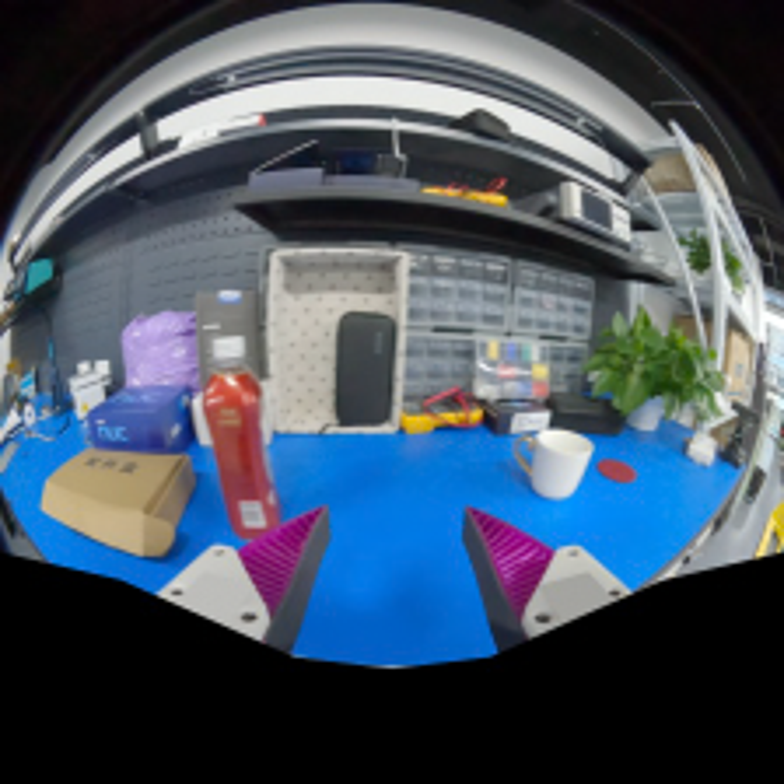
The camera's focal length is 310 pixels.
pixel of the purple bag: [162, 348]
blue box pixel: [145, 421]
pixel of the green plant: [649, 365]
